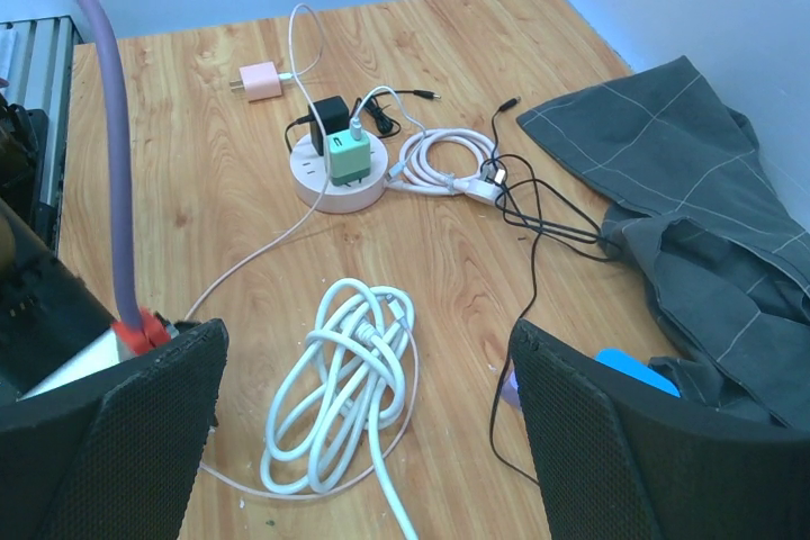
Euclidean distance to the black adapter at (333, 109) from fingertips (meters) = 0.360
